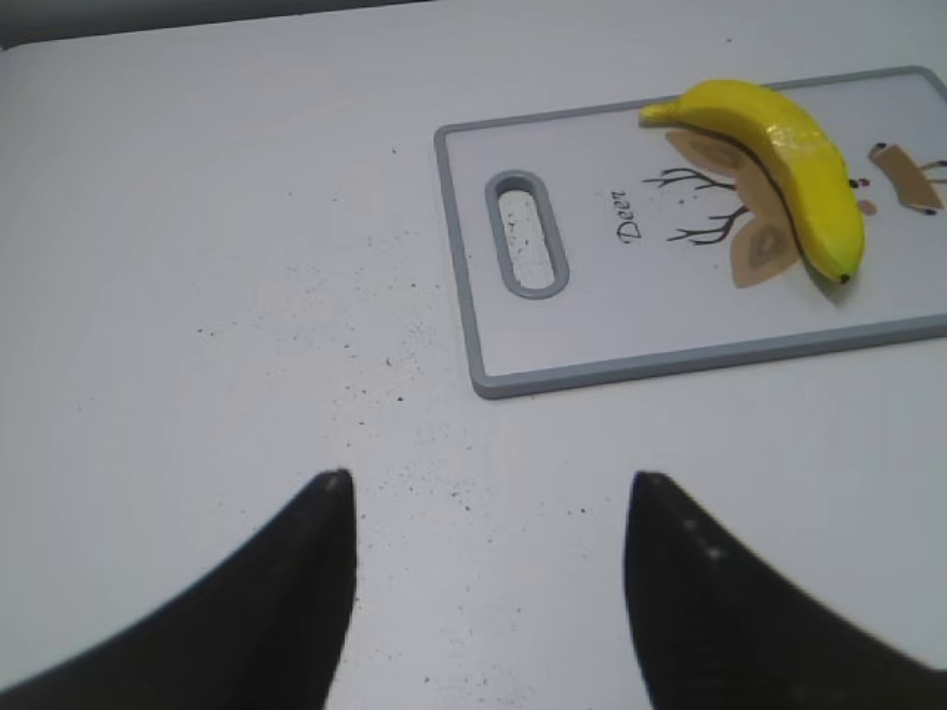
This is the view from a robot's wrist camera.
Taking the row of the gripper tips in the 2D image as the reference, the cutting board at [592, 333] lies above it.
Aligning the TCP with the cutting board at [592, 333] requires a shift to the right.
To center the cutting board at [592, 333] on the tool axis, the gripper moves 60 millimeters right and 68 millimeters down.
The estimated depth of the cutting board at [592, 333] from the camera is 403 millimeters.
